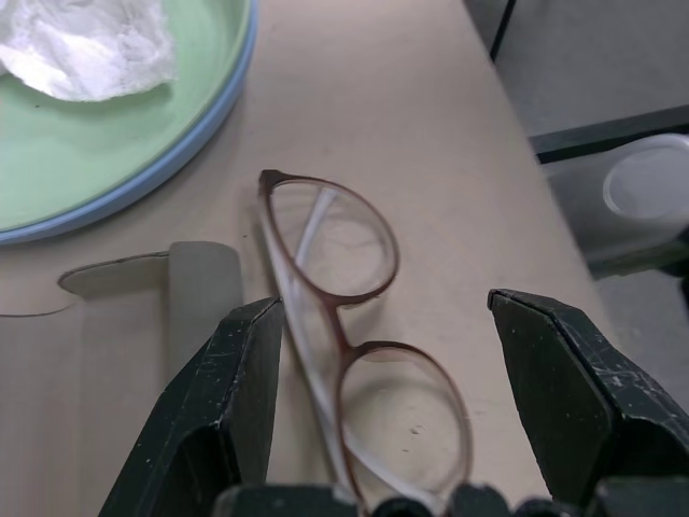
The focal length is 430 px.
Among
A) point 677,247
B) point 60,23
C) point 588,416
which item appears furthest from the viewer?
point 677,247

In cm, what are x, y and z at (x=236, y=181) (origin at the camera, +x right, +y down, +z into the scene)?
(-4.1, -3.0, 16.2)

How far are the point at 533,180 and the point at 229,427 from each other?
141 millimetres

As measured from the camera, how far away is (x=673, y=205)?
29.9cm

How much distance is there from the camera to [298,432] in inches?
5.08

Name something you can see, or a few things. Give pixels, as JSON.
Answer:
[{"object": "glasses", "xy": [345, 323]}]

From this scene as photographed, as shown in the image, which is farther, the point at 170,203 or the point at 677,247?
the point at 677,247

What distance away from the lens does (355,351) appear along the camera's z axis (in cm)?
13.8

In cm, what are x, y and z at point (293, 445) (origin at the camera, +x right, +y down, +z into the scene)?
(-1.5, 5.6, 12.8)

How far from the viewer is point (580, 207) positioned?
0.33 meters

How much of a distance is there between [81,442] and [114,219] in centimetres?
7.7

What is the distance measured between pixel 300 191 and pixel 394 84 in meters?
0.06

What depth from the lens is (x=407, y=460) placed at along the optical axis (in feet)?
0.41

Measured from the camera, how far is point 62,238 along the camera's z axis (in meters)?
0.16

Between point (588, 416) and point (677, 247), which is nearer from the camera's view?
point (588, 416)

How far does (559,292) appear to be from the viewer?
14.1cm

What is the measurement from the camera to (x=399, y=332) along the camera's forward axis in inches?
5.49

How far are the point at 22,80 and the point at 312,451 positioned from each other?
18.9 cm
